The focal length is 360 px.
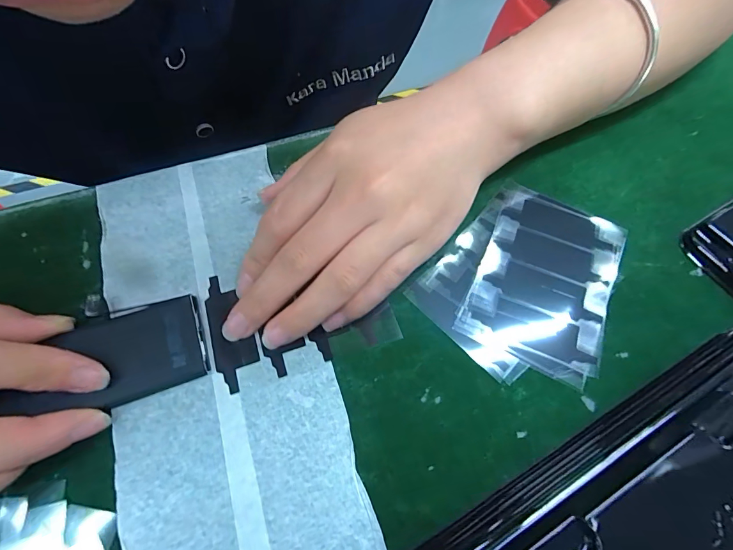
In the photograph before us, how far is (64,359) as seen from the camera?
0.139m

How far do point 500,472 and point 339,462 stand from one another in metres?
0.064

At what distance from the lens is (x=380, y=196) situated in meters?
0.148

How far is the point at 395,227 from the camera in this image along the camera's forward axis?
15.4 cm

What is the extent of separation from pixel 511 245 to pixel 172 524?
189mm

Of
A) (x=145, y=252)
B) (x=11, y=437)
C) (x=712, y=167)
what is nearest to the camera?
(x=11, y=437)

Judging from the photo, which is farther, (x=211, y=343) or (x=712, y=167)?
(x=712, y=167)

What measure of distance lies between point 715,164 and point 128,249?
33.4cm

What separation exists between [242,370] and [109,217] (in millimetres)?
113

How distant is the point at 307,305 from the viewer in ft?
0.487

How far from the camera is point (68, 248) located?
0.182 meters

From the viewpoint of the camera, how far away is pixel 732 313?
16.9 cm

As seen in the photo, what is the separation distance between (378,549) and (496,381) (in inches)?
3.10

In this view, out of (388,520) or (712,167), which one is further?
(712,167)

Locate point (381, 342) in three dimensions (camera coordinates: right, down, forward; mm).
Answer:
(7, 31, 163)

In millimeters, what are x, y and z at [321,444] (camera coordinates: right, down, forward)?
(-18, 69, 146)

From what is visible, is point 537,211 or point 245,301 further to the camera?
point 537,211

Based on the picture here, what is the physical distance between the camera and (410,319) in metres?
0.168

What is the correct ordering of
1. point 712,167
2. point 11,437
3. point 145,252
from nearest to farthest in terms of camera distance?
point 11,437, point 145,252, point 712,167

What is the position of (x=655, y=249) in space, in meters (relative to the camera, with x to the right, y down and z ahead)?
(0.151, -0.014, 0.187)

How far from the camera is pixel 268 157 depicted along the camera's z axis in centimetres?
20.8

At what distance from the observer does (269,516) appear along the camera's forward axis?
0.135 m

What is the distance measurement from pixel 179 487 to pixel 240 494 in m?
0.024
